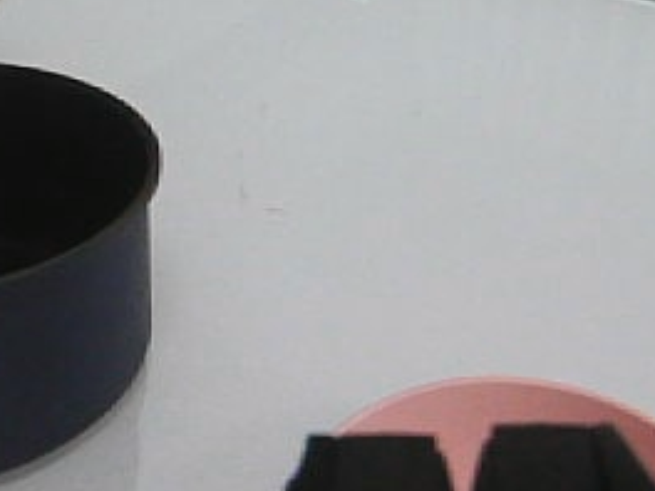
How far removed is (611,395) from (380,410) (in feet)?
0.415

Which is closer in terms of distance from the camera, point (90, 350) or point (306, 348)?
point (90, 350)

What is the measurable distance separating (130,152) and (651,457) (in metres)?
0.227

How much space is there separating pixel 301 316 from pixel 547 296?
111 millimetres

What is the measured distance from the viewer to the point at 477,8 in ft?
2.691

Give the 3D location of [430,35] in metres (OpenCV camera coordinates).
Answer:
(0.066, -0.136, 0.780)

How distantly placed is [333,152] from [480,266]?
0.412ft

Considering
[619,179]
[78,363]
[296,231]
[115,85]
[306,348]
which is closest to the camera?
[78,363]

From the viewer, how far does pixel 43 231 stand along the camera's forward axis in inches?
21.24

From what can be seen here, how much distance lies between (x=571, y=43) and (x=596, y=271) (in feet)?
0.871

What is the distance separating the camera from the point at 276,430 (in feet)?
1.513

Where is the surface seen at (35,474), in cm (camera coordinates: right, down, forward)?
(-10.0, 7.9, 43.9)

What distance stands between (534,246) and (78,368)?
0.234 metres

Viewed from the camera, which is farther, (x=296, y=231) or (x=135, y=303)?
(x=296, y=231)

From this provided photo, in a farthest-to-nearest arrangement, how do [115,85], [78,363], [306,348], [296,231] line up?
[115,85] > [296,231] > [306,348] > [78,363]

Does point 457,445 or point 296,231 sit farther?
point 296,231

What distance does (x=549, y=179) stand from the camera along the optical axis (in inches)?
24.71

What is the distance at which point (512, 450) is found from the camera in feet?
0.353

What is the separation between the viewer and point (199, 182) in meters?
0.613

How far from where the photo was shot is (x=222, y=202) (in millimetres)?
598

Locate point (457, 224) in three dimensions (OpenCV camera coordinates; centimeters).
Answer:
(6.3, -1.0, 58.8)

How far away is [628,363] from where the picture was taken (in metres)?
0.500

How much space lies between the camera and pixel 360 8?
31.95 inches
